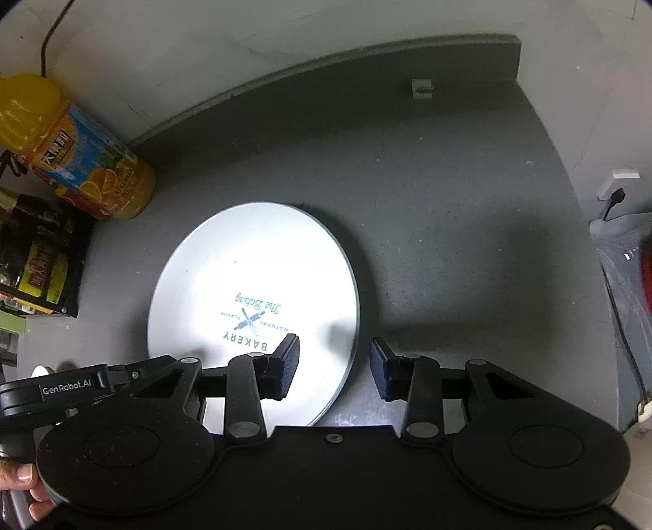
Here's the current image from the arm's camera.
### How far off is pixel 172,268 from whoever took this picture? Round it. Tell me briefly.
Relative to the camera, pixel 172,268 sits at a depth of 0.22 m.

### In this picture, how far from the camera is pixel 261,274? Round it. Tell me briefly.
Looking through the camera, pixel 261,274 is about 0.22 m away.

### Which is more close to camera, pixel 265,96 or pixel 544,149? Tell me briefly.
Comparing how far pixel 265,96 and pixel 544,149 are from the camera, the nearer is pixel 544,149.

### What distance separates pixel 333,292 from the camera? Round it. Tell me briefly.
The depth of pixel 333,292 is 0.18 m.

